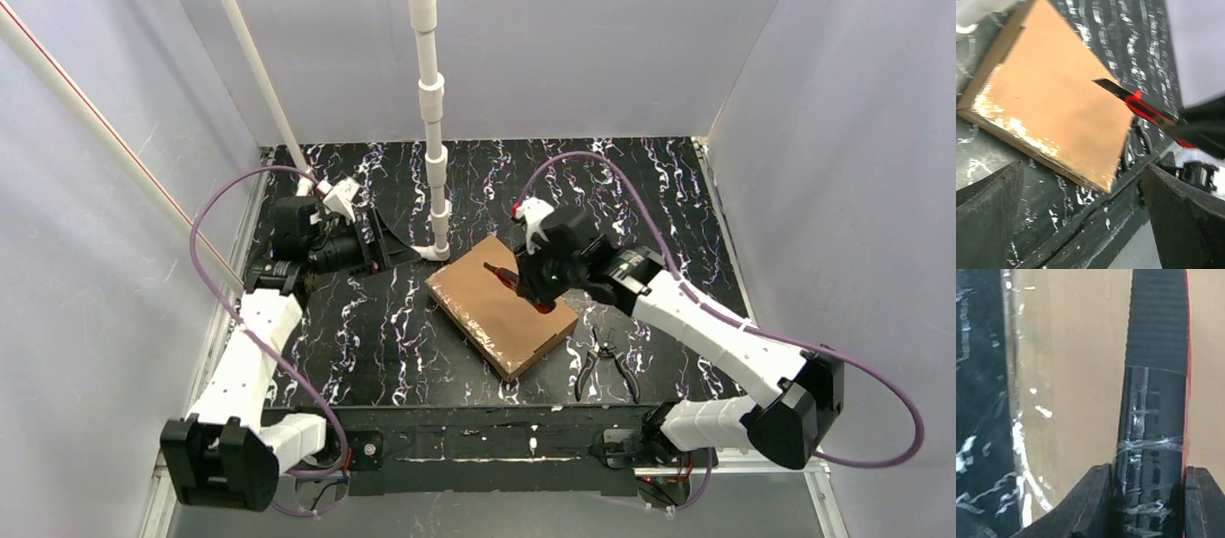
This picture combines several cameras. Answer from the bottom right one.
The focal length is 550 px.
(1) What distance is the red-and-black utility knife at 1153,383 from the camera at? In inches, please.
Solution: It's roughly 5.4 inches from the lens.
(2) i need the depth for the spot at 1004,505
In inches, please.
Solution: 14.3 inches or so.
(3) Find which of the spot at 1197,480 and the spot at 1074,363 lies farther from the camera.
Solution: The spot at 1074,363 is deeper.
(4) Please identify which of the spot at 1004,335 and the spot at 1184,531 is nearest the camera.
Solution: The spot at 1184,531 is the nearer one.
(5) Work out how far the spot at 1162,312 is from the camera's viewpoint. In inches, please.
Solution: Somewhere near 5.6 inches.
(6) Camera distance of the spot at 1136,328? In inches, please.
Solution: The spot at 1136,328 sits about 5.6 inches away.
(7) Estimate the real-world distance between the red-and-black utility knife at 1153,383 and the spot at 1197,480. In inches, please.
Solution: roughly 1.1 inches
